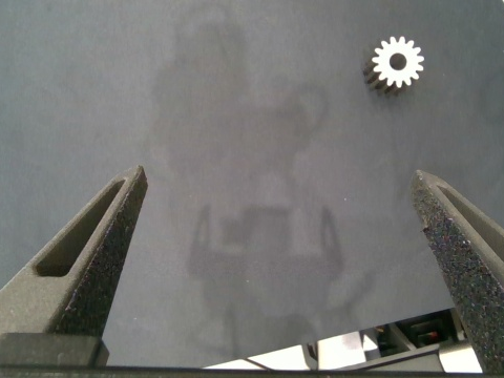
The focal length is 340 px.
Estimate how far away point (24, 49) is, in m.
0.308
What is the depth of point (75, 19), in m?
0.309
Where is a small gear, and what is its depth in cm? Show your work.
Position in the image: (393, 67)
Endpoints: (381, 90), (410, 40)
Size in the image = √((410 - 381)² + (90 - 40)²) = 58 px
True size ≈ 4.6 cm
Depth = focal length × true size / size in the image = 340 × 4.6 / 58 = 27.0 cm
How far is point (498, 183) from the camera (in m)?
0.303
